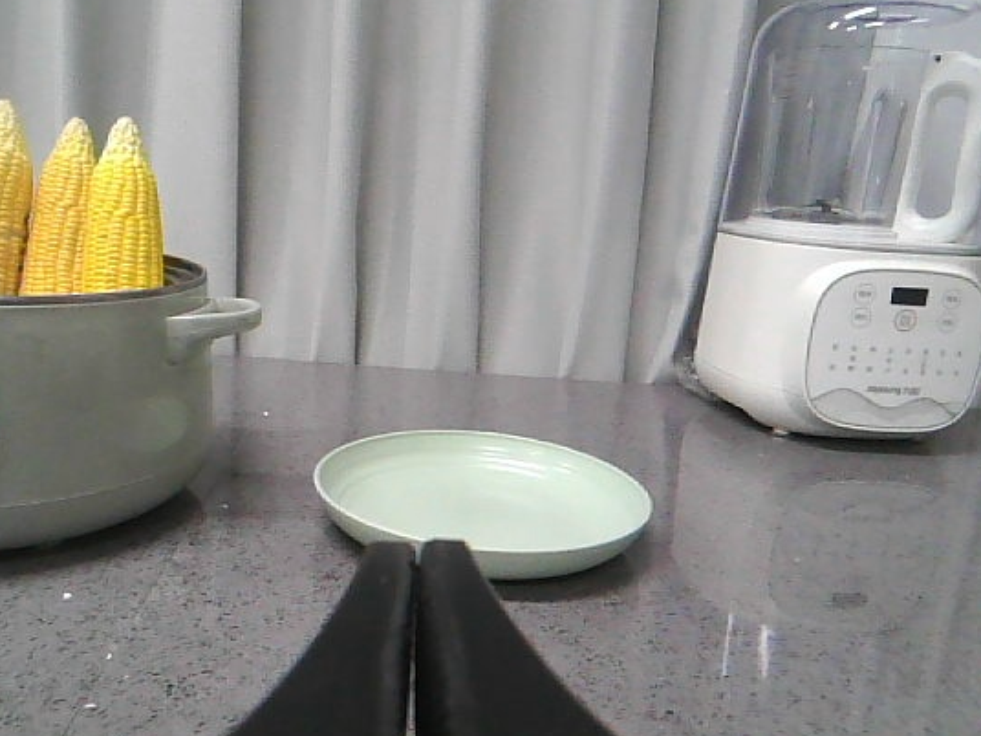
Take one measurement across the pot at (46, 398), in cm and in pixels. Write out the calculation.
Actual size ≈ 12.1 cm
Endpoints: (38, 296), (57, 539)
Size in pixels = √((57 - 38)² + (539 - 296)²) = 244 px
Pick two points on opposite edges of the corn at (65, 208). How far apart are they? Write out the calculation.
Actual size ≈ 3.3 cm
Endpoints: (33, 203), (85, 211)
Size in pixels = √((85 - 33)² + (211 - 203)²) = 53 px
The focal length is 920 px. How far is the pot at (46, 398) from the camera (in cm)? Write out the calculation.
Depth = focal length · actual size / size in pixels = 920 · 12.1 / 244 = 45.6 cm
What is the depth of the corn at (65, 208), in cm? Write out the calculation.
Depth = focal length · actual size / size in pixels = 920 · 3.3 / 53 = 57.3 cm
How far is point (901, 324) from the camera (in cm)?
72.4
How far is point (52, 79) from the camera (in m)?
0.879
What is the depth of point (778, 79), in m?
0.815
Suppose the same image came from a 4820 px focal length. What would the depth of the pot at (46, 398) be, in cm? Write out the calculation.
Depth = focal length · actual size / size in pixels = 4820 · 12.1 / 244 = 239.0 cm
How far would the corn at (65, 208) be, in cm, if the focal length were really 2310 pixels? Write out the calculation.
Depth = focal length · actual size / size in pixels = 2310 · 3.3 / 53 = 143.8 cm
